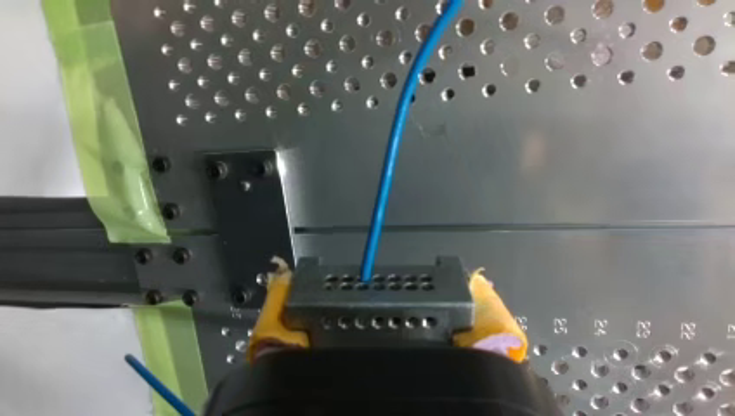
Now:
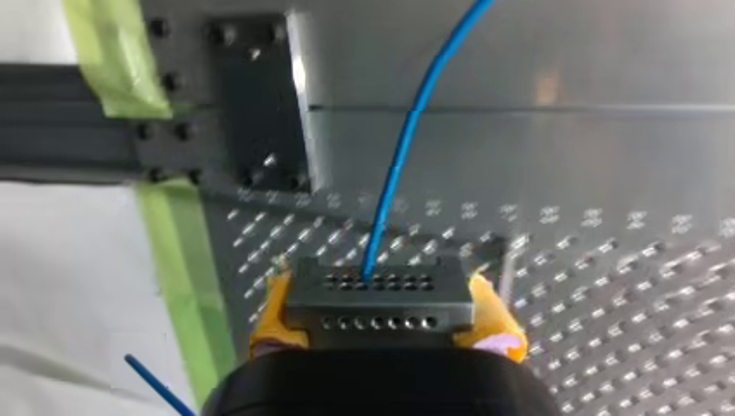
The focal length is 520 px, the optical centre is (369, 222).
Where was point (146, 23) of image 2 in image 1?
[149, 160]
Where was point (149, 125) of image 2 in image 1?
[149, 250]
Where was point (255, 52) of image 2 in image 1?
[247, 184]
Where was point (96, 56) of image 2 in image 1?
[102, 189]
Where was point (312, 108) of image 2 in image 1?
[298, 230]
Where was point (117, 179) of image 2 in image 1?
[117, 301]
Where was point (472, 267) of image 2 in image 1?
hidden
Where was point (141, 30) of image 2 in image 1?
[144, 166]
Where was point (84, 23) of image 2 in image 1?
[93, 162]
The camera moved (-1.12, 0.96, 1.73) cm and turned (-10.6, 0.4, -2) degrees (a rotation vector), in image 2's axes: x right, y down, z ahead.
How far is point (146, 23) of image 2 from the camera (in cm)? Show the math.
In image 1: (149, 160)
Lens distortion: small
Without the rotation = (149, 160) rotated by (10.6, -0.4, 2) degrees = (139, 50)
Parallax in y = 50 - 23 = 27 px
Pixels from centre = 50 - 222 = -172 px
Depth = (focal length · move down - pixels from centre · move ahead) / parallax = (520 · 0.96 - (-172) · 1.73) / 27 = (499.2 - (-297.56)) / 27 = 796.76 / 27 = 29.5 cm
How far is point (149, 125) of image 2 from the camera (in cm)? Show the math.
In image 1: (149, 250)
Lens distortion: small
Without the rotation = (149, 250) rotated by (10.6, -0.4, 2) degrees = (144, 145)
Parallax in y = 145 - 125 = 20 px
Pixels from centre = 145 - 222 = -77 px
Depth = (focal length · move down - pixels from centre · move ahead) / parallax = (520 · 0.96 - (-77) · 1.73) / 20 = (499.2 - (-133.21)) / 20 = 632.41 / 20 = 31.6 cm
